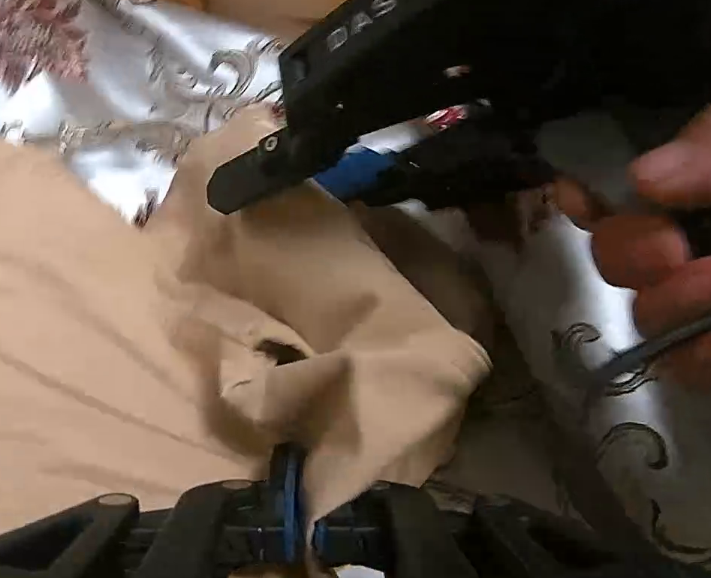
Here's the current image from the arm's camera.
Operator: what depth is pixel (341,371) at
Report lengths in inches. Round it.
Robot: 5 inches
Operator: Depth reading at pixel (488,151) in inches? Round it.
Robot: 7 inches
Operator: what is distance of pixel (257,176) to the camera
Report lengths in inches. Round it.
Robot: 7 inches
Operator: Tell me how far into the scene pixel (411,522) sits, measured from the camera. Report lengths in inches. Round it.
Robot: 3 inches
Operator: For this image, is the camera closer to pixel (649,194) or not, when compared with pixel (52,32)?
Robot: yes
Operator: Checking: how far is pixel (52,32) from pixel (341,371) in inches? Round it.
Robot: 17 inches
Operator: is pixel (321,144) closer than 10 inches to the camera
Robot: yes
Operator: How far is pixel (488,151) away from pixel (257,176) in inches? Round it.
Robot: 3 inches
